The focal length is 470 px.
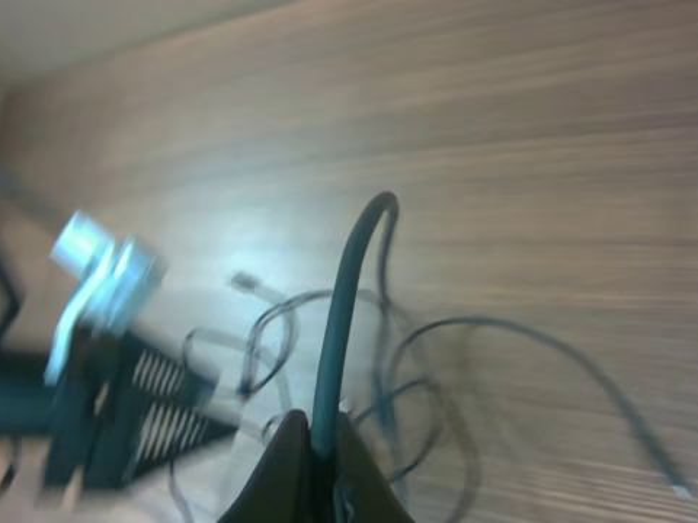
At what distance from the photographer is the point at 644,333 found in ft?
1.215

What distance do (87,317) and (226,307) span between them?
28.0 cm

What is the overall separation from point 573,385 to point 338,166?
0.305m

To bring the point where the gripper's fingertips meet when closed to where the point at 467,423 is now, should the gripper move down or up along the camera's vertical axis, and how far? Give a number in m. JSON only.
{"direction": "down", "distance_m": 0.101}

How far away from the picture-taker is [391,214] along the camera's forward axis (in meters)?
0.474

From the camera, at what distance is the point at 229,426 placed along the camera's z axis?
0.276 meters

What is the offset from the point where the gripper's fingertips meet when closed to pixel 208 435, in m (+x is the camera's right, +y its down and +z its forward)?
(-0.075, 0.066, 0.174)

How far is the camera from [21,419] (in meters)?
0.227

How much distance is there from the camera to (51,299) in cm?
63.6

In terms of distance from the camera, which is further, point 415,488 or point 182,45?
point 182,45

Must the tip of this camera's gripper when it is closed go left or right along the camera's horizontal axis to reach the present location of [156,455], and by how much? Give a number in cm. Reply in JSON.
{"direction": "left", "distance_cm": 9.9}

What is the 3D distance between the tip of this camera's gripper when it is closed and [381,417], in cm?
35.0

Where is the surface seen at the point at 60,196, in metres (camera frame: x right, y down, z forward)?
(-0.440, -0.099, 0.688)

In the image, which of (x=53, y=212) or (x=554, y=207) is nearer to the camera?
(x=554, y=207)

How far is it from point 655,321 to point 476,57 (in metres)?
0.296

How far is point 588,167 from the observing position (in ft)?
1.366

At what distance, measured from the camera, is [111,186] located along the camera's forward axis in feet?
2.125

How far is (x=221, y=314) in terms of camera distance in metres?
0.520

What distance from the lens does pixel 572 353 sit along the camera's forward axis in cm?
38.5

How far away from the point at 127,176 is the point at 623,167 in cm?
59.0

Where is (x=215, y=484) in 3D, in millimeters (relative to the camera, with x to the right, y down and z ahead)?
(-136, 227, 470)

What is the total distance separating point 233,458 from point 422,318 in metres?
0.238

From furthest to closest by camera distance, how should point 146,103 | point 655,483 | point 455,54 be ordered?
point 146,103 > point 455,54 > point 655,483

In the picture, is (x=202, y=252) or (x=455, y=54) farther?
(x=202, y=252)

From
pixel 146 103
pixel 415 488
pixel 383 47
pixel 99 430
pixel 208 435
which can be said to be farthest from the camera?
pixel 146 103

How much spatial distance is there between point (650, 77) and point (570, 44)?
0.076 metres

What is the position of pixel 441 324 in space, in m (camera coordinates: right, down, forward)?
(0.082, 0.057, 0.428)
